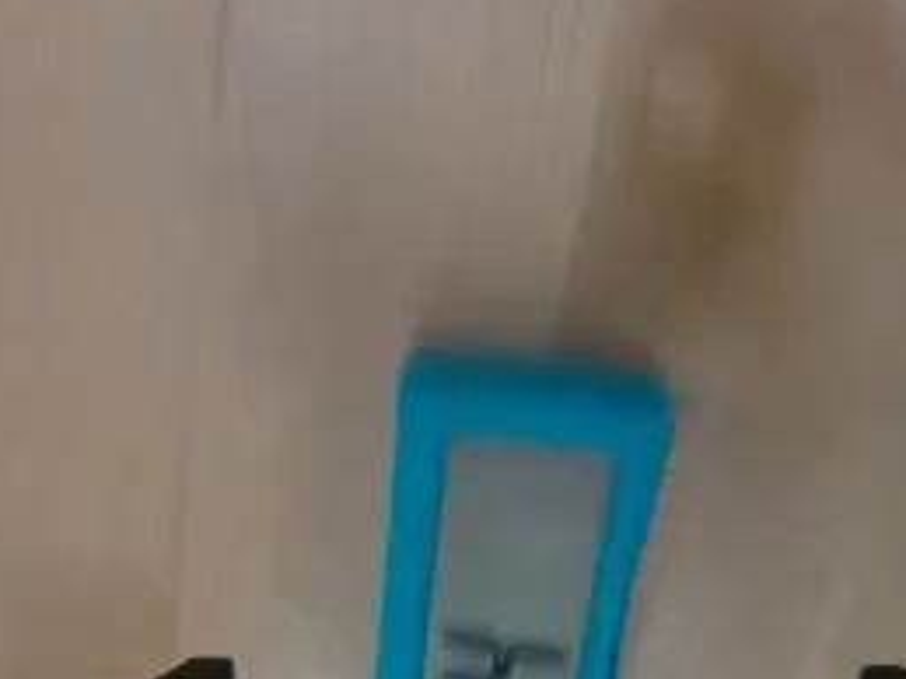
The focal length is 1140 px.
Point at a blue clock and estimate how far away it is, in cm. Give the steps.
Location: (536, 432)
Opposite edges: (387, 563), (631, 586)
Size in pixels = √((631 - 387)² + (586 - 563)²) = 245 px
Physical size ≈ 3.4 cm
Depth = focal length · physical size / size in pixels = 1140 · 3.4 / 245 = 15.8 cm
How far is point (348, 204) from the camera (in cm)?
14.6
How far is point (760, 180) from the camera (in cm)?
14.0
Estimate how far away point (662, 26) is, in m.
0.134
